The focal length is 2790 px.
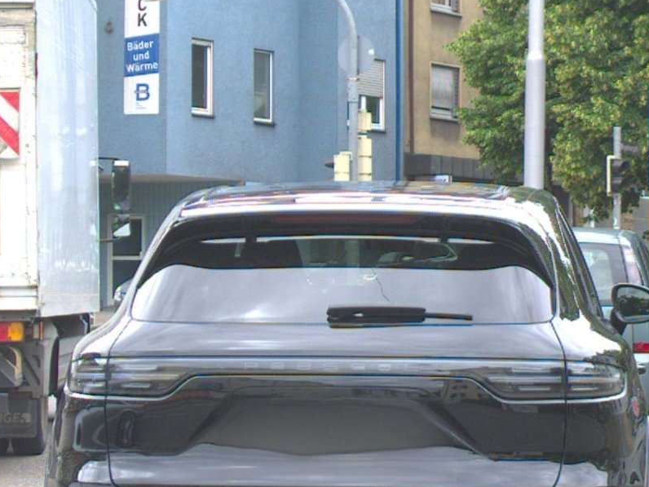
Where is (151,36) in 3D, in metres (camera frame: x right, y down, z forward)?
(-3.66, -4.35, 59.00)

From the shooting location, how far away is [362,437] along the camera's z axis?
812cm

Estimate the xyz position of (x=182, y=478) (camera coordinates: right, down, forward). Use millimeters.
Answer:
(-420, 687, 8227)

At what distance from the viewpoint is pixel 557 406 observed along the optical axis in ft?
27.0

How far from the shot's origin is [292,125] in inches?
2440

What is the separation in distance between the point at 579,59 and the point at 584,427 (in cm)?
4051

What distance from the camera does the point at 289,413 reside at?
816cm

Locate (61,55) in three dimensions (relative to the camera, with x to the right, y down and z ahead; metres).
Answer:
(-1.61, -1.14, 17.11)

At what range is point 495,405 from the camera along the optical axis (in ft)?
26.8

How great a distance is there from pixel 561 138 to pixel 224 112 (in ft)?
51.4

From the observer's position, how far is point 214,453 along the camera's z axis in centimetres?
839

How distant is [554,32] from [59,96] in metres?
33.1

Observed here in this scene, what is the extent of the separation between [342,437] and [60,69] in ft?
29.8

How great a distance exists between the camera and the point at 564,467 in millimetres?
8166

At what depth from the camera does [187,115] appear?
2310 inches

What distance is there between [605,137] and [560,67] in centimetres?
170

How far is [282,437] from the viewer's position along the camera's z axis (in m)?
8.14

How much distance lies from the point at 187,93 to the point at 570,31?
14.0 metres
